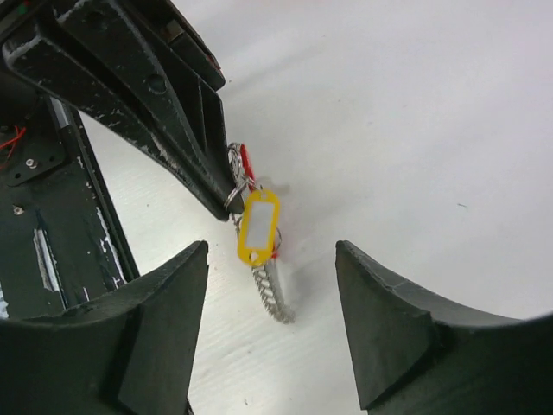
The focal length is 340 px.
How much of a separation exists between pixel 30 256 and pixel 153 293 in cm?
33.3

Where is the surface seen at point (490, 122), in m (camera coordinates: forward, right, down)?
(0.347, 0.222, -0.090)

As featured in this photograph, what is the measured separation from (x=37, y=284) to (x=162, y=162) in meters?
0.256

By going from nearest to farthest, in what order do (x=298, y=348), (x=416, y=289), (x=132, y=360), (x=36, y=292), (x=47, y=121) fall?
(x=132, y=360) → (x=416, y=289) → (x=298, y=348) → (x=36, y=292) → (x=47, y=121)

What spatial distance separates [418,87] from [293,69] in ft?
0.462

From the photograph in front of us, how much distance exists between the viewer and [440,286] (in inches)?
11.78

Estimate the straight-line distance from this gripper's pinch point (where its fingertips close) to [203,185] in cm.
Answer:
5.5

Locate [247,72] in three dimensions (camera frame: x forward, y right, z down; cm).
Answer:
(39.2, -3.4, -15.9)

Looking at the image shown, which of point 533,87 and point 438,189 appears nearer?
point 438,189

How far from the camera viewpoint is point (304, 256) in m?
0.318

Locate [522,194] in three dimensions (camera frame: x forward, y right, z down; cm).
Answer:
(32.0, 23.5, -1.4)

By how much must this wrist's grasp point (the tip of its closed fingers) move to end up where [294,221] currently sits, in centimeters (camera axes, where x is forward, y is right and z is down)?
(18.0, 1.9, -0.4)

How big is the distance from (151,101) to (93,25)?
0.036 m

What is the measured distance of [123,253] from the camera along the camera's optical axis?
334 millimetres

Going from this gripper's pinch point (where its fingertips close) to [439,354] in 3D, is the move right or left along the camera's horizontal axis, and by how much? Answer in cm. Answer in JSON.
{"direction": "right", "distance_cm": 2.9}

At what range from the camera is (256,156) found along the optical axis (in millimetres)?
356

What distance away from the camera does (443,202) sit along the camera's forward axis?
1.062ft

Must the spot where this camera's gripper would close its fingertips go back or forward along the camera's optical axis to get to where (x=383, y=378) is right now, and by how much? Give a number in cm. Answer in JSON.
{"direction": "back", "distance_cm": 6.6}

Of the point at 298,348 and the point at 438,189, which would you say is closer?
the point at 298,348

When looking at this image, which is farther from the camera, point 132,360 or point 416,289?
point 416,289

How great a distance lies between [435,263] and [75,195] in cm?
36.9

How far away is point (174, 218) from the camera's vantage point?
1.122 ft

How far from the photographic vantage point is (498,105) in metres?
0.352

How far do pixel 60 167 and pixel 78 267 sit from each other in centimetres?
11.7

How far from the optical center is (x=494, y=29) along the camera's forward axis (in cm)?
38.3

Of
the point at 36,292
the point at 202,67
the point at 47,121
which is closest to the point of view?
the point at 202,67

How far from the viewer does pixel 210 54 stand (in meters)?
0.201
